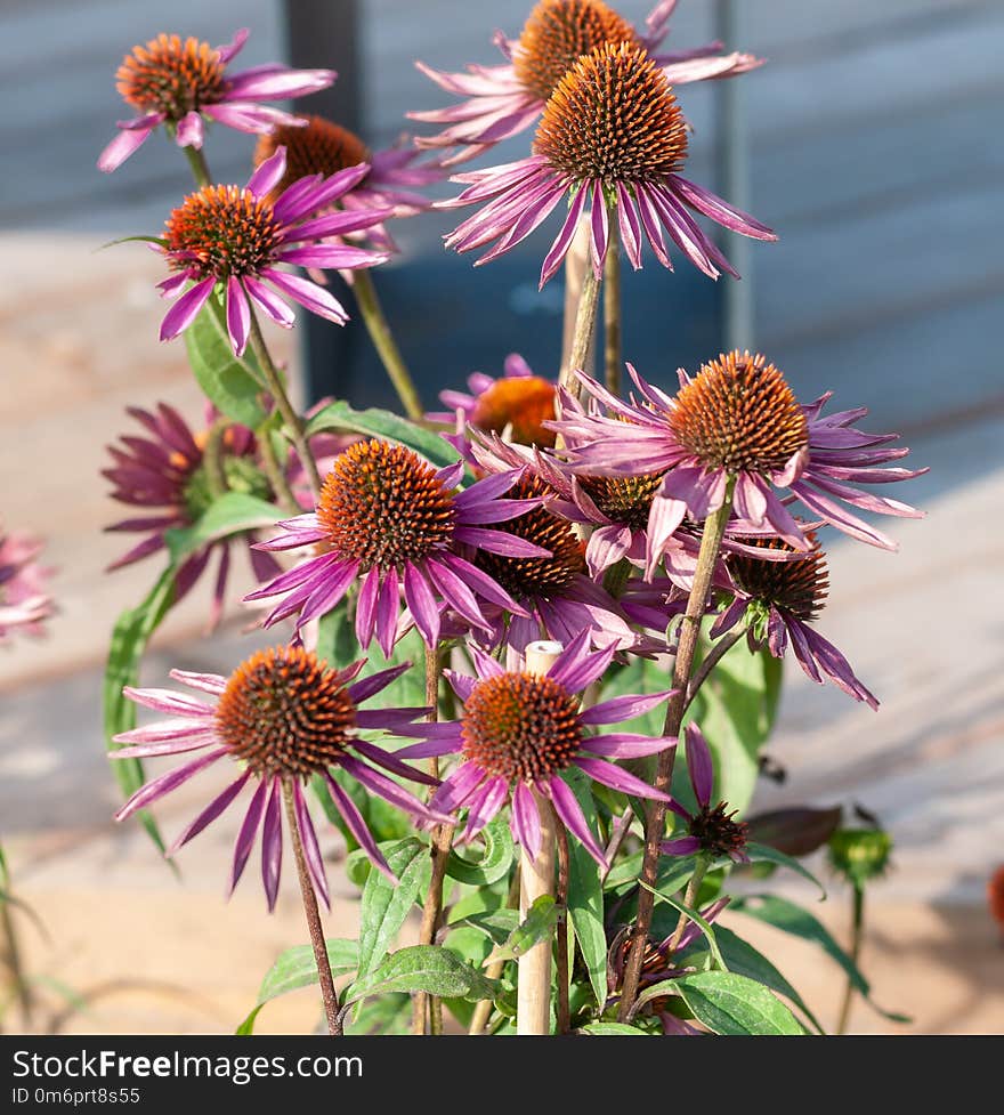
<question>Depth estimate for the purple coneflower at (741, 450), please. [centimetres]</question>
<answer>60.5 cm</answer>
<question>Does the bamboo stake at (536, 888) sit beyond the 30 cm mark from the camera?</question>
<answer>yes</answer>
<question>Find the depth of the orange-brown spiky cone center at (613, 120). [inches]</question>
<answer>26.4 in</answer>
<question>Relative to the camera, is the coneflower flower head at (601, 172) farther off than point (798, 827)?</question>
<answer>no</answer>
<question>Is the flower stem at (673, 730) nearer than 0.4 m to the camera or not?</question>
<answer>no</answer>
